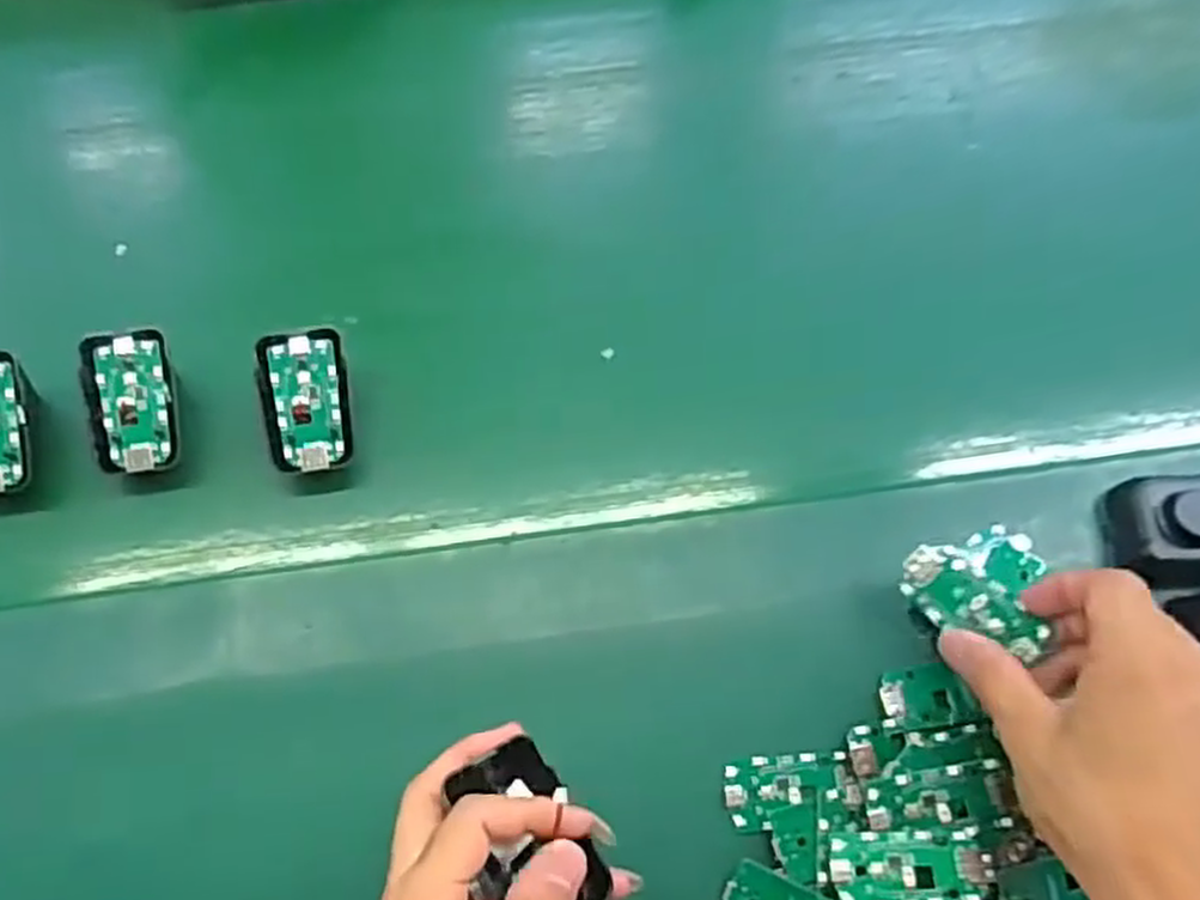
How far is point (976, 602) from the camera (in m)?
0.40
